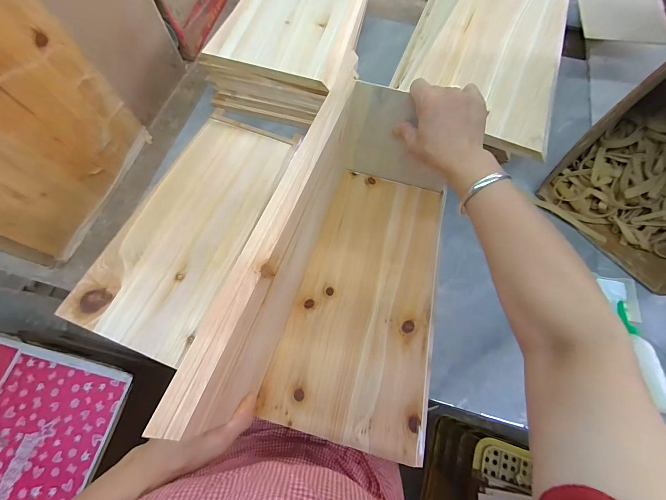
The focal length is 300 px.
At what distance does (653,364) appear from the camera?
0.41 metres

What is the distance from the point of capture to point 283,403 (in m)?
0.41

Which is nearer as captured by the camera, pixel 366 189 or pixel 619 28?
pixel 366 189

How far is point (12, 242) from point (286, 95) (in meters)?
0.48

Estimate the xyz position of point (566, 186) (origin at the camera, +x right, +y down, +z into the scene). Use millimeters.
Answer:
(429, -116, 545)

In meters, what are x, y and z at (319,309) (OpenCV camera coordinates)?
(-0.020, 0.092, 0.456)

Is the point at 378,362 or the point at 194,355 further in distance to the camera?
the point at 378,362

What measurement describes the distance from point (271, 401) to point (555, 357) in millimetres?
336

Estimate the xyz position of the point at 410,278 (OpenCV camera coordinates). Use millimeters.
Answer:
(125, 46, 479)

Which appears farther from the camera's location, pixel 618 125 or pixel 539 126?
pixel 618 125

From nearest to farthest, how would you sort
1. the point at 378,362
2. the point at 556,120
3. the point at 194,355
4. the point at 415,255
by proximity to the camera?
the point at 194,355
the point at 378,362
the point at 415,255
the point at 556,120

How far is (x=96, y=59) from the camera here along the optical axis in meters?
0.48

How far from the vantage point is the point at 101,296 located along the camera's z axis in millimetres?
458

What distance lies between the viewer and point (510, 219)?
0.29 meters

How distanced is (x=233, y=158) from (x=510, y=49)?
0.52 meters

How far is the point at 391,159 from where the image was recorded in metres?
0.51

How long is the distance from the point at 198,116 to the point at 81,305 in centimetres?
40.3

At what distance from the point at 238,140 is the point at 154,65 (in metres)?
0.23

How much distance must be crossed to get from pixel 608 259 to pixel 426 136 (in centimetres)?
41.5

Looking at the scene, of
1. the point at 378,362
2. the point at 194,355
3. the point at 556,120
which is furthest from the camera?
the point at 556,120

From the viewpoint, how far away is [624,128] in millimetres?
506

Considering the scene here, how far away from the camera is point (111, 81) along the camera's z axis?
519 millimetres

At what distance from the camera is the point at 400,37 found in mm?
670
